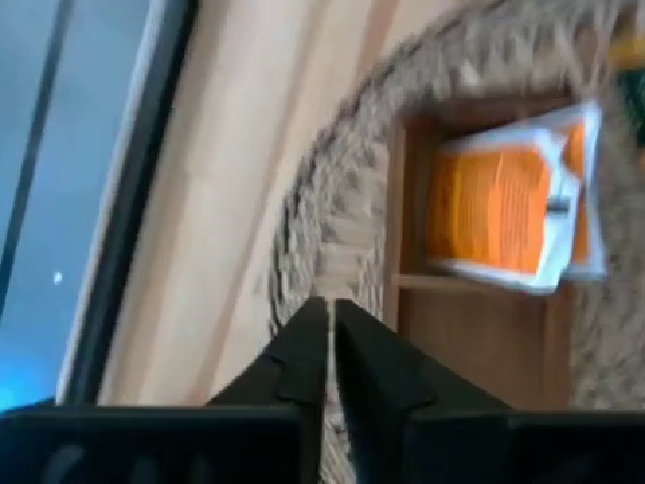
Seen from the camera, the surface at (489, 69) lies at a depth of 235 mm.
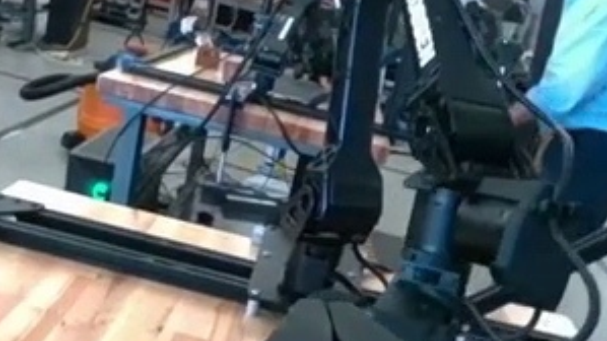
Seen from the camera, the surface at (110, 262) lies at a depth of 754 mm.
